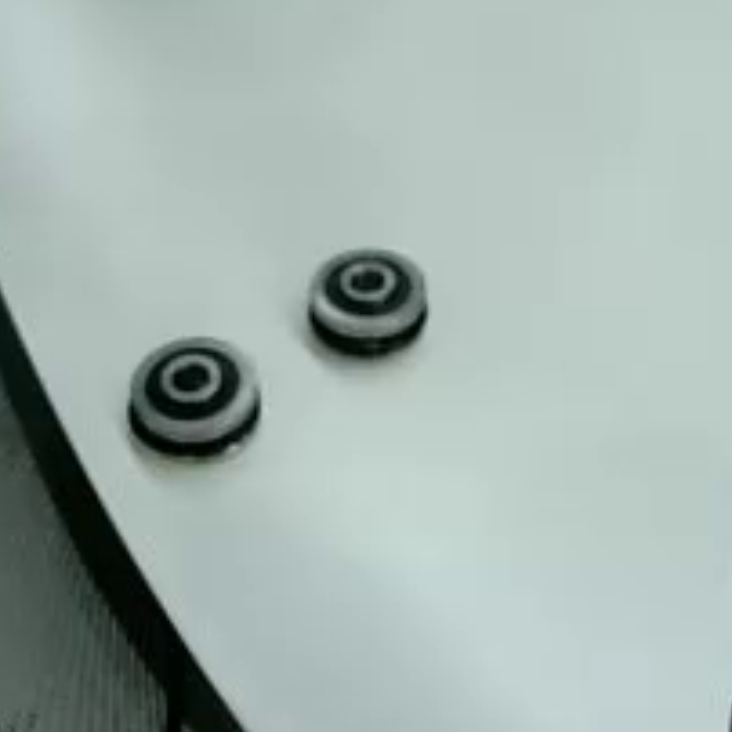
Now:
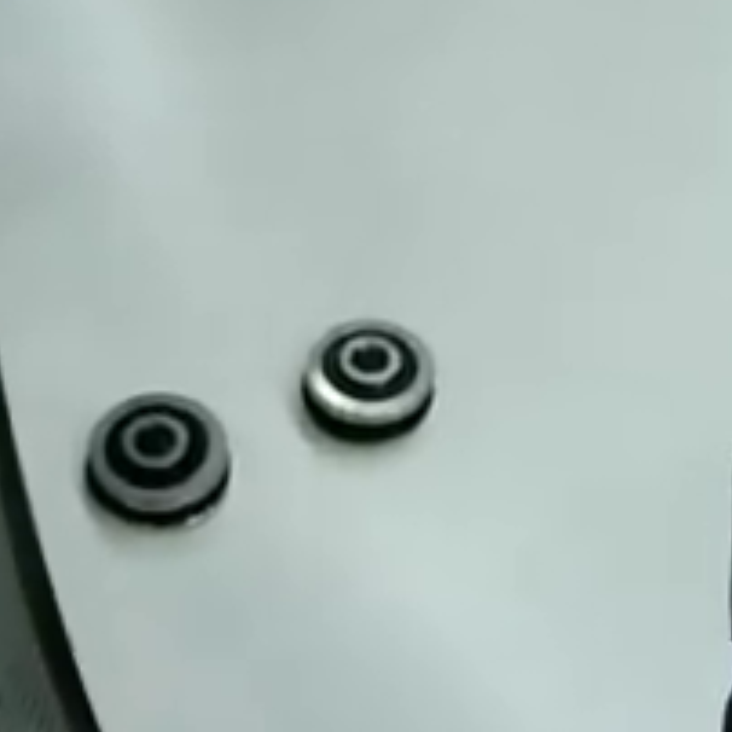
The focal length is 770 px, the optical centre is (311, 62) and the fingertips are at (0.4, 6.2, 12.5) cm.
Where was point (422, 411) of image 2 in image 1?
[419, 323]
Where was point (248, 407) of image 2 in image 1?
[264, 338]
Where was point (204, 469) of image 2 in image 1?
[238, 400]
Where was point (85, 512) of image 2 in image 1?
[132, 453]
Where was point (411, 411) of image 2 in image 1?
[409, 323]
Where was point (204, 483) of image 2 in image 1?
[238, 412]
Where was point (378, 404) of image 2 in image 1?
[379, 318]
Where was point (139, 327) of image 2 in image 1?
[149, 286]
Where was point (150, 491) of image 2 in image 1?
[191, 423]
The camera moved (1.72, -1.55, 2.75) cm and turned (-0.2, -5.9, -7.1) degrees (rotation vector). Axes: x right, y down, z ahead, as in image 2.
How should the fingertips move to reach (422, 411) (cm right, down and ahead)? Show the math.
Match in image 1: (419, 323)
Lens distortion: too large to triangulate
Depth by eye ≈ 22.4 cm
Right of the camera ≈ 3.5 cm
Down from the camera ≈ 11.0 cm
From the fingertips = (right, down, depth) − fingertips = (3.5, 11.0, 22.4) − (0.4, 6.2, 12.5) = (3.1, 4.8, 9.9) cm
Between the fingers? no
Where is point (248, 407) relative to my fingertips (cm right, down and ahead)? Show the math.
Match in image 1: (264, 338)
Lens distortion: too large to triangulate
Depth by eye ≈ 23.5 cm
Right of the camera ≈ -2.1 cm
Down from the camera ≈ 11.4 cm
From the fingertips = (right, down, depth) − fingertips = (-2.1, 11.4, 23.5) − (0.4, 6.2, 12.5) = (-2.5, 5.2, 11.0) cm
Between the fingers? no
